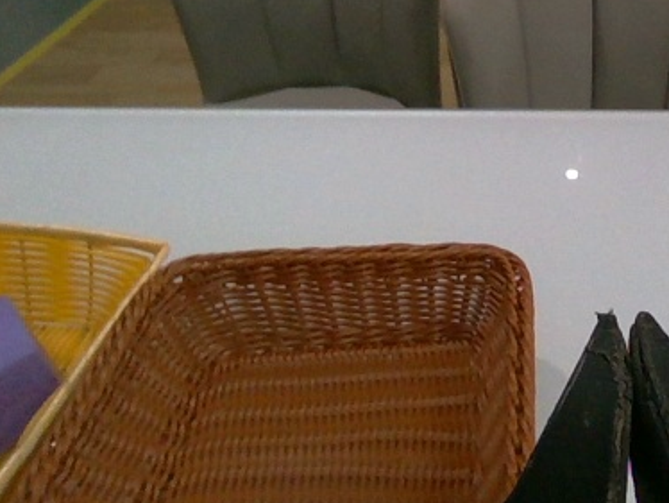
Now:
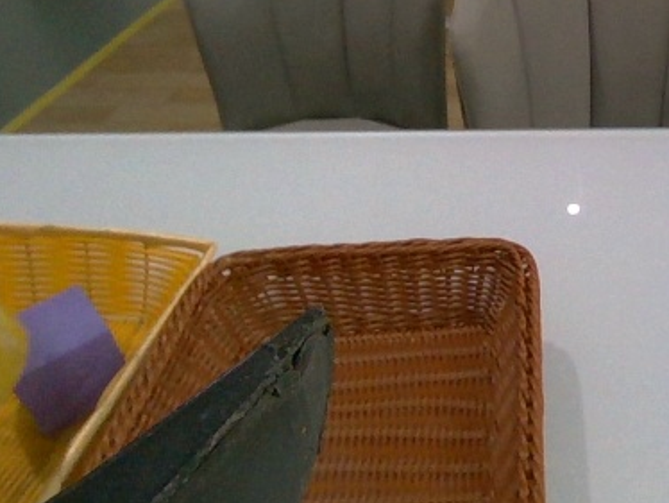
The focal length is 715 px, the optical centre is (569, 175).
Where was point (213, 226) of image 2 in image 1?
[174, 217]
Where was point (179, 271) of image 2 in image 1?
[128, 274]
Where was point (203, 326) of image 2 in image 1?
[148, 344]
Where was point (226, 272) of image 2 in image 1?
[178, 280]
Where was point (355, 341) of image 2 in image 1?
[324, 357]
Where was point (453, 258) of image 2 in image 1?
[436, 266]
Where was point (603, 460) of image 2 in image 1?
out of view
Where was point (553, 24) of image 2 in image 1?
out of view
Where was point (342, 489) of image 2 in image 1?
out of view
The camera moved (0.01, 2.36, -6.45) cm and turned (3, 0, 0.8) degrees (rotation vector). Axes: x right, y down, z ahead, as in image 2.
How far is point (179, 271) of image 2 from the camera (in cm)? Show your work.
Match in image 1: (128, 274)
Lens distortion: small
Corrected for the turn = (128, 274) rotated by (-3, 0, -0.8) degrees = (126, 319)
Parallax in x = 126 - 179 = -53 px
Pixels from centre = 126 - 569 = -443 px
Depth = (focal length × move right - pixels from centre × move ahead) / parallax = (715 × 0.01 - (-443) × (-6.45)) / (-53) = (7.15 - 2857.35) / (-53) = -2850.2 / (-53) = 53.8 cm
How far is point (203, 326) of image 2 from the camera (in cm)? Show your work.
Match in image 1: (148, 344)
Lens distortion: small
Corrected for the turn = (148, 344) rotated by (-3, 0, -0.8) degrees = (145, 390)
Parallax in y = 390 - 326 = 64 px
Pixels from centre = 390 - 175 = 215 px
Depth = (focal length × move down - pixels from centre × move ahead) / parallax = (715 × 2.36 - 215 × (-6.45)) / 64 = (1687.4 - (-1386.75)) / 64 = 3074.15 / 64 = 48.0 cm
